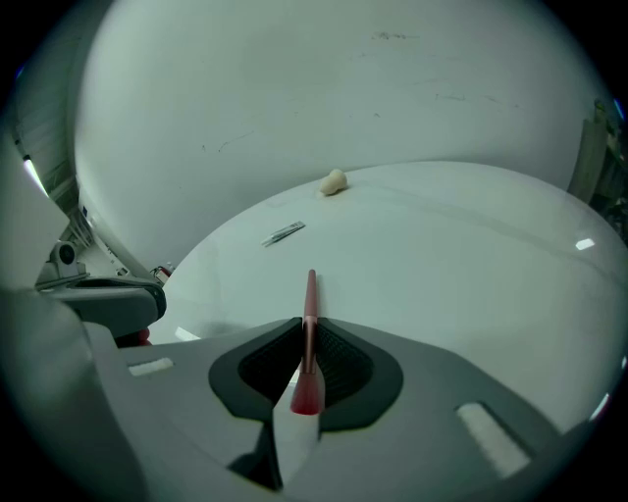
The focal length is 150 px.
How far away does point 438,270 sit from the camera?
10.8 centimetres

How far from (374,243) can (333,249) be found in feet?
0.152

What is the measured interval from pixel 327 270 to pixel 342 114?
1.144 feet

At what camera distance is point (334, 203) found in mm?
247

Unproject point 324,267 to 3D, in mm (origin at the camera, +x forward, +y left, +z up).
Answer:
(154, -12, -20)

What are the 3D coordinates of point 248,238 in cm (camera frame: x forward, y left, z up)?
(25.2, 11.4, 1.7)

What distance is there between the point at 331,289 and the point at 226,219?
0.587m

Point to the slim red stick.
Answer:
(310,293)

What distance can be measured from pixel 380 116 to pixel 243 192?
1.473 ft

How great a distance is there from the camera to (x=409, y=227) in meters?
0.154

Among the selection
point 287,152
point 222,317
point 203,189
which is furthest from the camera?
point 203,189

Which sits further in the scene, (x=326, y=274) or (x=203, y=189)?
(x=203, y=189)

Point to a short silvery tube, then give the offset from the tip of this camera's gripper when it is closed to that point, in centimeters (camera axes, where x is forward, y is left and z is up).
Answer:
(284, 232), offset (11.1, 3.6, 7.6)

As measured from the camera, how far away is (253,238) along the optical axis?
24.6 cm

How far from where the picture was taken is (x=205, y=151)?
365 millimetres

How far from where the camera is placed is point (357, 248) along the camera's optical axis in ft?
0.518

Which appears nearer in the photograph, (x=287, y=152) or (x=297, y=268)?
(x=297, y=268)

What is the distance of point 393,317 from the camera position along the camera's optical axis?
0.097 m

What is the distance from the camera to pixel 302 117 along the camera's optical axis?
0.926 feet
